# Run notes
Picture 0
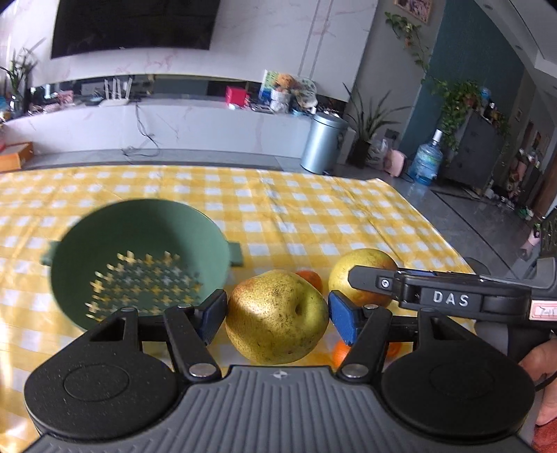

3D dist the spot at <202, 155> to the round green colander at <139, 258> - 1.42 metres.
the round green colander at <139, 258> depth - 0.32 metres.
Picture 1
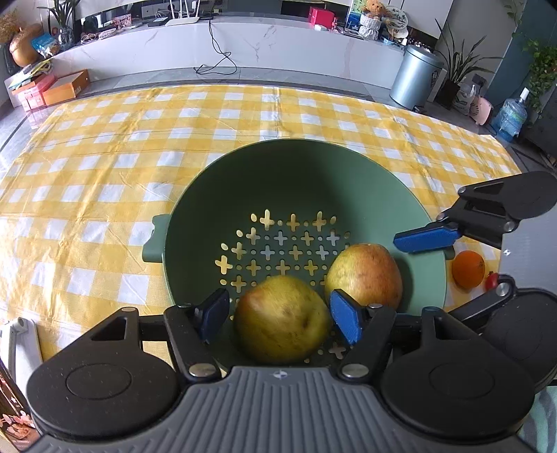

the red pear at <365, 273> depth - 0.17 metres.
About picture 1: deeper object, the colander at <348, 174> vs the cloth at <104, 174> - The cloth.
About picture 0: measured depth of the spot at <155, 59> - 1.36 metres.
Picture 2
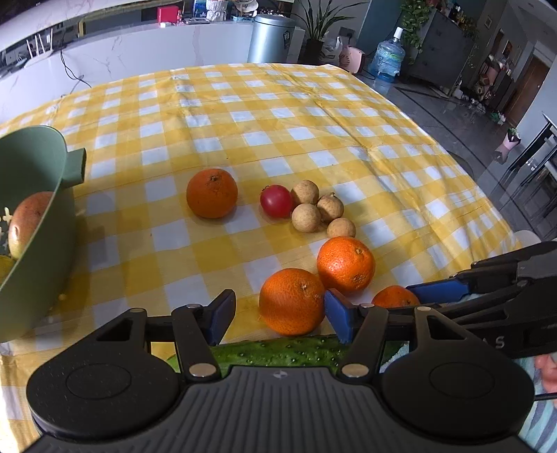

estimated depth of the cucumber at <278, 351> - 0.14 metres.
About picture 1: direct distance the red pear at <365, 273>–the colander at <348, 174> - 0.10 metres.
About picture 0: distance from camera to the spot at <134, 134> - 1.43 metres.
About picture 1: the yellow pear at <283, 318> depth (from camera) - 0.14 metres.
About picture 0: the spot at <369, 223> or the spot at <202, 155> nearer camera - The spot at <369, 223>.
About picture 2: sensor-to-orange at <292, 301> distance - 0.15 metres.
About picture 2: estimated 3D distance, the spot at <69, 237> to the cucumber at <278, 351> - 0.17 metres.
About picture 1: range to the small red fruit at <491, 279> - 0.24 metres.
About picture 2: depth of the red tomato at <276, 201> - 0.23 metres.
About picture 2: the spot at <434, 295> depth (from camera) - 0.18 metres.
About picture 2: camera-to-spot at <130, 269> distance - 0.18 metres.
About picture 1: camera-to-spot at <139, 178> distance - 0.27 metres.
